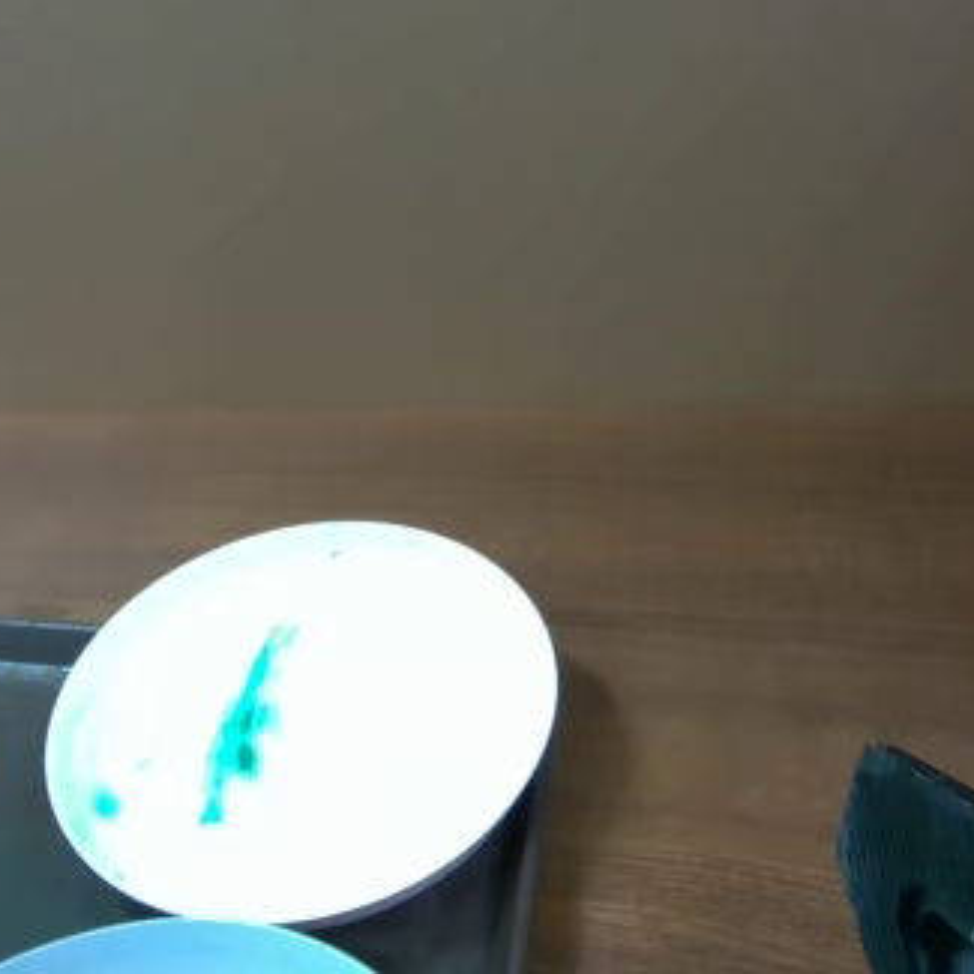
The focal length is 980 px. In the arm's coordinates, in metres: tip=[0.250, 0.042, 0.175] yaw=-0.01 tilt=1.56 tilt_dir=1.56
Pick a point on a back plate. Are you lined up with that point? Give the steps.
Back plate: pixel (301, 711)
Spot straight below the gripper: below the image
Error right in the image: about -0.050 m
Error up in the image: about 0.216 m
Image right, in the arm's axes = (cos(yaw), sin(yaw)) = (cos(-0.01), sin(-0.01)) = (1.000, -0.010)
Image up, in the arm's axes = (-sin(yaw), cos(yaw)) = (0.010, 1.000)
Move = error right * image right + error up * image up = -0.050 * (1.000, -0.010) + 0.216 * (0.010, 1.000) = (-0.048, 0.216) m
New position = tip + move = (0.250, 0.042) + (-0.048, 0.216) = (0.202, 0.258) m
Length of the move = sqrt((-0.048)^2 + 0.216^2) = 0.221 m
Lined up (within 0.02 m)? 0.221 >= 0.02, so no
